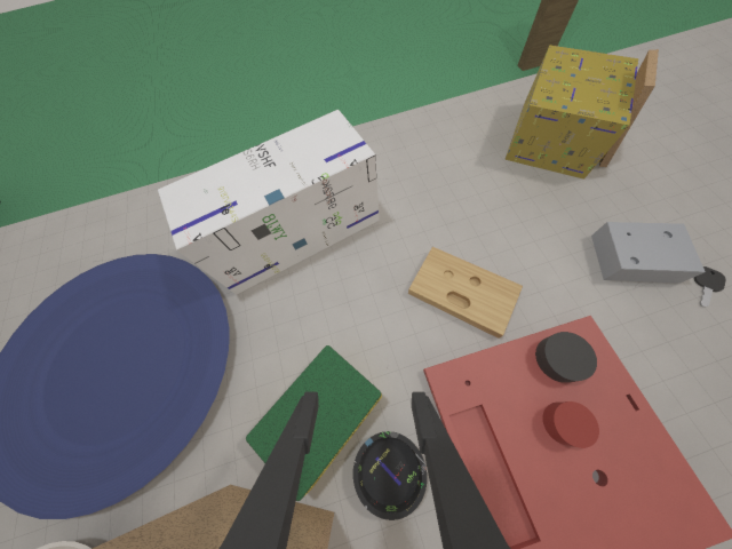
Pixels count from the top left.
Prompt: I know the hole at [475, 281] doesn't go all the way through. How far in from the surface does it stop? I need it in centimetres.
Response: 0.6

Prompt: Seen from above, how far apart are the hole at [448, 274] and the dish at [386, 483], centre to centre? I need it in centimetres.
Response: 19.5

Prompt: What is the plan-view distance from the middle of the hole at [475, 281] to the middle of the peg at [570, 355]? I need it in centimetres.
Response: 10.5

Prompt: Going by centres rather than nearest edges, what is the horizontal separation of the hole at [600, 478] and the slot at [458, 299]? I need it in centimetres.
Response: 18.0

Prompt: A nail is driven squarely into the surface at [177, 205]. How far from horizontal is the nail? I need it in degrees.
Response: 90

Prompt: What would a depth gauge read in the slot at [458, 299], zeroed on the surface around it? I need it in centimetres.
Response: 0.8

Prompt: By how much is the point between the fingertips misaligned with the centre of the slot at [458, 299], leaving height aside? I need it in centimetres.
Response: 13.2

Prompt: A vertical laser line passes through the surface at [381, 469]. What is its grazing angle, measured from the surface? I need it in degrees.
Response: 90

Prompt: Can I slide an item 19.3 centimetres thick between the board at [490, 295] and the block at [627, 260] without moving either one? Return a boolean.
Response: False

